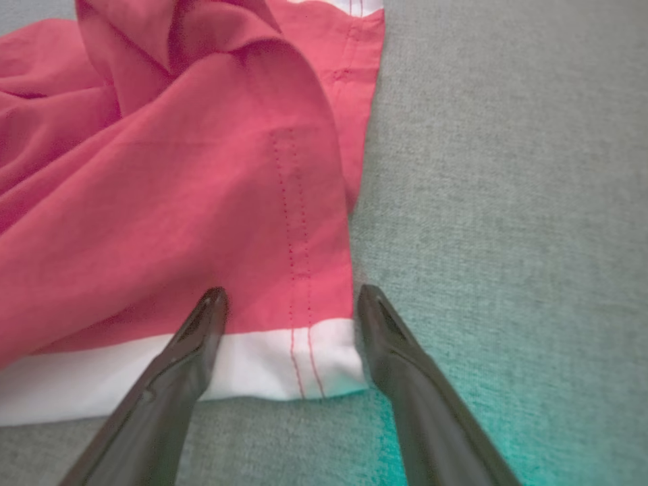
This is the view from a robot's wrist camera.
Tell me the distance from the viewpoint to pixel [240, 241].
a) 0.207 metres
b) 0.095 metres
b)
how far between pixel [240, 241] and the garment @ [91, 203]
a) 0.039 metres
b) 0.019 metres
a)
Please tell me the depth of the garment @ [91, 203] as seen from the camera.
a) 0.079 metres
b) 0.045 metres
a)
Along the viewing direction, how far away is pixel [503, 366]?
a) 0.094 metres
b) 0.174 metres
a)
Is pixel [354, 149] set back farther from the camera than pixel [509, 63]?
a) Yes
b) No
b)
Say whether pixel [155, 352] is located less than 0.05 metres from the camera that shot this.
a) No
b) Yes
a)
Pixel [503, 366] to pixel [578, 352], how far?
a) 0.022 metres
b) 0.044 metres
a)
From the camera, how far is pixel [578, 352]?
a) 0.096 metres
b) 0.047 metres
a)
